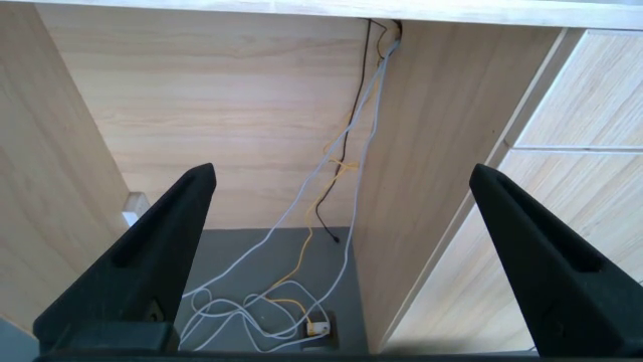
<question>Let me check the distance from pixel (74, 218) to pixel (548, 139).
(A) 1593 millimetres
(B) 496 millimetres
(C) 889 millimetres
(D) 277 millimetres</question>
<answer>(C)</answer>
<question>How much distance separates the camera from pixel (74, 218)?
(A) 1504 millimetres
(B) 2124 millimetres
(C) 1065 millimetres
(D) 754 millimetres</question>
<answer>(D)</answer>
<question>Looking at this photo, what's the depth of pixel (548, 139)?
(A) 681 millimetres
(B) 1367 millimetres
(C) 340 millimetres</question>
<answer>(C)</answer>
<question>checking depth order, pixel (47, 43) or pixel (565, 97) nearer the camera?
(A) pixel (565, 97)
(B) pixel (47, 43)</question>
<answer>(A)</answer>
